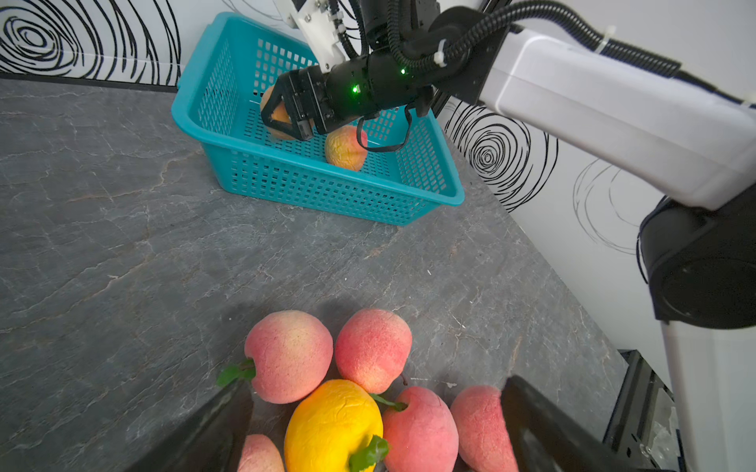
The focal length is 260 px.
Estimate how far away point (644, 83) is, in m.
0.179
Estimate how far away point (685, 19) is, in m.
0.429
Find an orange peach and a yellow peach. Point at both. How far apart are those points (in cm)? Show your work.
Orange peach: at (280, 118), depth ≈ 34.1 cm
Yellow peach: at (333, 425), depth ≈ 19.9 cm
Offset in the image plane ≈ 29.2 cm
Depth offset = 34.1 - 19.9 = 14.2 cm
Total distance = √(offset in the image plane² + depth offset²) = √(29.2² + 14.2²) = 32.5 cm
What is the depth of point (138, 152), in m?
0.320
